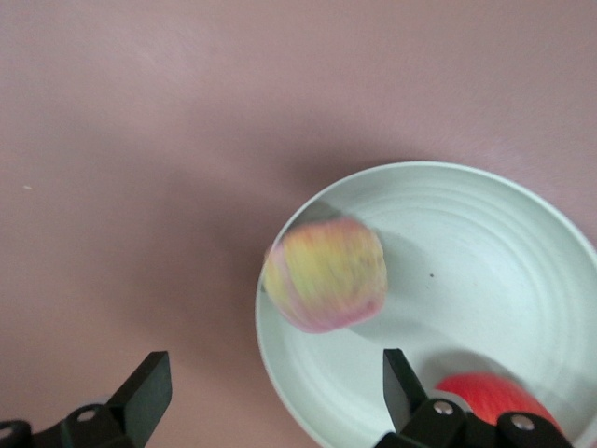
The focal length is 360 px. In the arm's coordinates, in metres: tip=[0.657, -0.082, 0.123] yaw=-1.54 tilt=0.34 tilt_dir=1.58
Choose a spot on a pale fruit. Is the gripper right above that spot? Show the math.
Pale fruit: pixel (326, 274)
Going straight down, the gripper lands at: (314, 312)
Gap right in the picture ≈ 0.008 m
Gap up in the picture ≈ 0.025 m
Picture right, in the arm's axes = (cos(yaw), sin(yaw)) = (cos(-1.54), sin(-1.54)) = (0.031, -1.000)
Picture up, in the arm's axes = (-sin(yaw), cos(yaw)) = (1.000, 0.031)
Move = gap right × picture right + gap up × picture up = 0.008 × (0.031, -1.000) + 0.025 × (1.000, 0.031) = (0.025, -0.007) m
Target = tip + move = (0.657, -0.082) + (0.025, -0.007) = (0.682, -0.089) m
Length of the move = √(0.025² + (-0.007)²) = 0.026 m
Lined up (within 0.02 m)? 0.026 ≥ 0.02, so no
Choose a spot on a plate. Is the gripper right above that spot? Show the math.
Plate: pixel (485, 251)
Going straight down, the gripper lands at: (314, 312)
Gap right in the picture ≈ 0.101 m
Gap up in the picture ≈ 0.033 m
Picture right, in the arm's axes = (cos(yaw), sin(yaw)) = (cos(-1.54), sin(-1.54)) = (0.031, -1.000)
Picture up, in the arm's axes = (-sin(yaw), cos(yaw)) = (1.000, 0.031)
Move = gap right × picture right + gap up × picture up = 0.101 × (0.031, -1.000) + 0.033 × (1.000, 0.031) = (0.036, -0.100) m
Target = tip + move = (0.657, -0.082) + (0.036, -0.100) = (0.693, -0.182) m
Length of the move = √(0.036² + (-0.100)²) = 0.106 m
Lined up (within 0.02 m)? 0.106 ≥ 0.02, so no
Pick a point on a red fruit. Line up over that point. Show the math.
Red fruit: pixel (485, 400)
Going straight down, the gripper lands at: (314, 312)
Gap right in the picture ≈ 0.097 m
Gap up in the picture ≈ -0.043 m
Picture right, in the arm's axes = (cos(yaw), sin(yaw)) = (cos(-1.54), sin(-1.54)) = (0.031, -1.000)
Picture up, in the arm's axes = (-sin(yaw), cos(yaw)) = (1.000, 0.031)
Move = gap right × picture right + gap up × picture up = 0.097 × (0.031, -1.000) + (-0.043) × (1.000, 0.031) = (-0.040, -0.098) m
Target = tip + move = (0.657, -0.082) + (-0.040, -0.098) = (0.617, -0.180) m
Length of the move = √((-0.040)² + (-0.098)²) = 0.106 m
Lined up to begin with (within 0.02 m)? 0.106 ≥ 0.02, so no
